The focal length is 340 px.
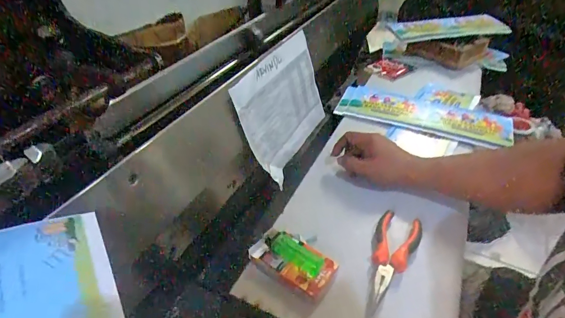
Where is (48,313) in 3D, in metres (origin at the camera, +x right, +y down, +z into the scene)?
(-0.157, 0.104, 0.230)

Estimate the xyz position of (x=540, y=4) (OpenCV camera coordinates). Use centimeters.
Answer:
(87.0, -51.9, 115.4)

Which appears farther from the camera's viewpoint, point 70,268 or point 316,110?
point 316,110

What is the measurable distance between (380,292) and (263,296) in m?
0.133

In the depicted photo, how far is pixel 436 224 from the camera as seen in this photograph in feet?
1.559

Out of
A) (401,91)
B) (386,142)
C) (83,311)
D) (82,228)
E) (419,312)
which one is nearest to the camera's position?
(83,311)

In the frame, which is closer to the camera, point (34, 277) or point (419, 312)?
point (34, 277)

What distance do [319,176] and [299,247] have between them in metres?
0.164

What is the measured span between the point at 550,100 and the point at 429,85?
855 mm

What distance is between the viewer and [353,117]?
693 mm

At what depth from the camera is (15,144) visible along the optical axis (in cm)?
31.2

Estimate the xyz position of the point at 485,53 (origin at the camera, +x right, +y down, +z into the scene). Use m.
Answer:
(0.535, -0.276, 0.903)

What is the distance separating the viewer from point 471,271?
52.2 centimetres

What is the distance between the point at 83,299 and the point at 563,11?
162.7cm

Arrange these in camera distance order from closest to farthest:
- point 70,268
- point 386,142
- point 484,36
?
point 70,268 → point 386,142 → point 484,36

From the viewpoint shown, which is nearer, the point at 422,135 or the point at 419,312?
the point at 419,312

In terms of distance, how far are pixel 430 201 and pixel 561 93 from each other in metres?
1.191

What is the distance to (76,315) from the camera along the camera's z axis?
23.2 cm

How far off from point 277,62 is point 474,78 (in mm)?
509

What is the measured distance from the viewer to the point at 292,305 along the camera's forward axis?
0.383 m

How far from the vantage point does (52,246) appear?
26.6cm

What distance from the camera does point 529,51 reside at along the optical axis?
124.7 centimetres

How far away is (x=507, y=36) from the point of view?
0.925 meters
